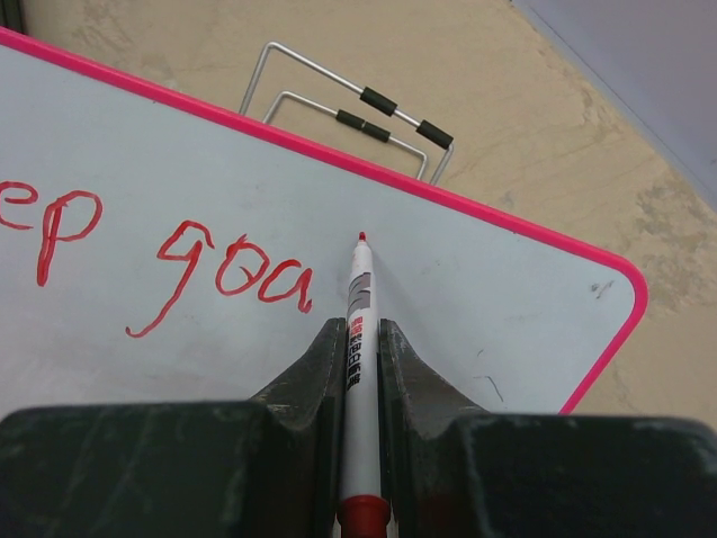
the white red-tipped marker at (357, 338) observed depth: 12.9 cm
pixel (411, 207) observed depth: 18.7 cm
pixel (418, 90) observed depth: 44.0 cm
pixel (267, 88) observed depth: 41.8 cm
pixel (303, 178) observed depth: 18.5 cm
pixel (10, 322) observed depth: 22.9 cm
